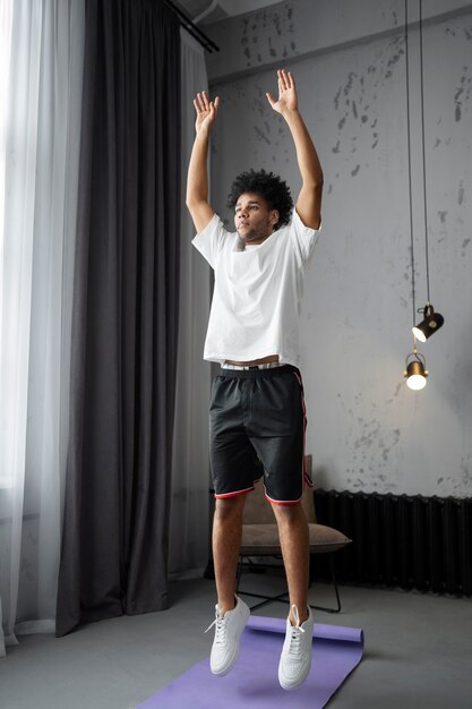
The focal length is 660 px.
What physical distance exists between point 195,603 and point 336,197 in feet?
8.23

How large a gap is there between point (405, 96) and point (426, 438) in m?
2.04

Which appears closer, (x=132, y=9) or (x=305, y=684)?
(x=305, y=684)

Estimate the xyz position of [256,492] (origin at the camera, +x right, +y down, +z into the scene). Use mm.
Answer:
(116, 786, 3768)

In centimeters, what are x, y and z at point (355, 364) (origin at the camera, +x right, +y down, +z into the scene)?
(72, 6, 398)

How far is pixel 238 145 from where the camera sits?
4508mm

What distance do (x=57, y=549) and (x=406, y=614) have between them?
170cm

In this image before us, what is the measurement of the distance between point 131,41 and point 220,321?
2.10m

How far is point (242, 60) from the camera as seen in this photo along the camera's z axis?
4410mm

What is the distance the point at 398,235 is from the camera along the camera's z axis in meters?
3.91

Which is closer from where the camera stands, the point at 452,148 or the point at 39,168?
the point at 39,168

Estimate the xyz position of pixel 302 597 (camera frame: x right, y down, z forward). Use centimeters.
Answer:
(22, 80, 217)

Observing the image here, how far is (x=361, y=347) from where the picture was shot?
3973 mm

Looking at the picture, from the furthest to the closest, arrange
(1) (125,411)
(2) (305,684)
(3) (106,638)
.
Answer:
1. (1) (125,411)
2. (3) (106,638)
3. (2) (305,684)

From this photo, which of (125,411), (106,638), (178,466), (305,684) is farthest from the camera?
(178,466)

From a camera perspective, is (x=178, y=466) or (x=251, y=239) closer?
(x=251, y=239)

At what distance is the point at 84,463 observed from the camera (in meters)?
3.18

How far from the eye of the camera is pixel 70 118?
320cm

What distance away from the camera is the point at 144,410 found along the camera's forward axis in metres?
3.42

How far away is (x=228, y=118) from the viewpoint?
4574 millimetres

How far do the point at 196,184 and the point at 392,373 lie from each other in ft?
6.32

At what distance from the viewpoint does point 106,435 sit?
10.5ft

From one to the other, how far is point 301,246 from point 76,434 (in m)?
1.45
